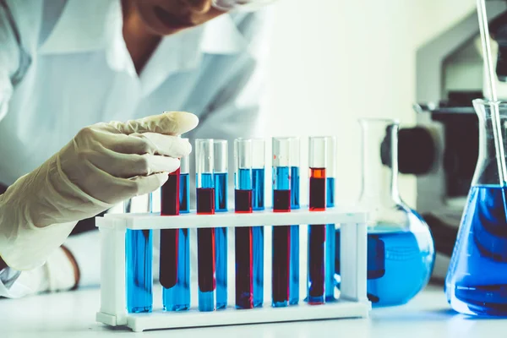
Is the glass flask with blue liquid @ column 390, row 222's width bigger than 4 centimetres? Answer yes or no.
yes
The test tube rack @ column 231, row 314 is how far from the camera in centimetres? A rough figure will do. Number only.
93
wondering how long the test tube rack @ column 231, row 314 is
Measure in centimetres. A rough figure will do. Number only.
22
